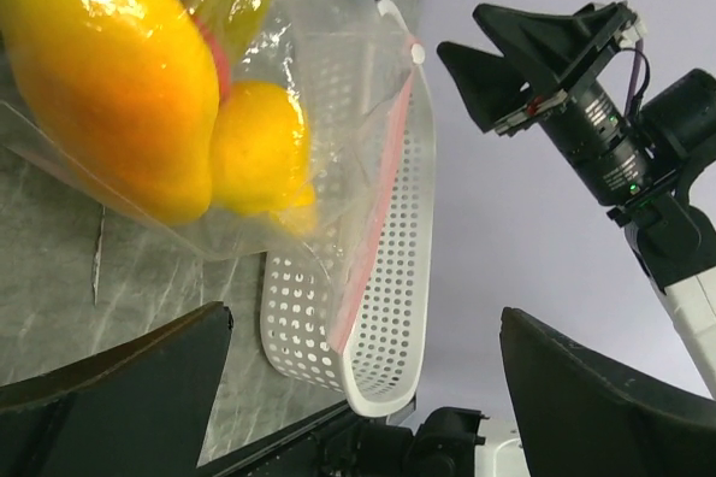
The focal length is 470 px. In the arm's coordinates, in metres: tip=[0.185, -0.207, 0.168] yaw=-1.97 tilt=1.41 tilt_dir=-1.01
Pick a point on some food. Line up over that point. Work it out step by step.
Food: pixel (113, 66)
Where the gripper would land: (5, 304)
Offset right in the image: about -0.030 m (measured in the arm's xy plane; from this camera angle, the point appears right of the landing spot)
Offset up in the image: about 0.077 m
Image right, in the arm's axes = (cos(yaw), sin(yaw)) = (cos(-1.97), sin(-1.97)) = (-0.389, -0.921)
Image up, in the arm's axes = (-sin(yaw), cos(yaw)) = (0.921, -0.389)
Move = offset right * image right + offset up * image up = -0.030 * (-0.389, -0.921) + 0.077 * (0.921, -0.389) = (0.083, -0.002) m
Target = tip + move = (0.185, -0.207) + (0.083, -0.002) = (0.268, -0.209) m
Distance to move = sqrt(0.083^2 + (-0.002)^2) = 0.083 m
Lined up to begin with (within 0.02 m)? 0.083 >= 0.02, so no
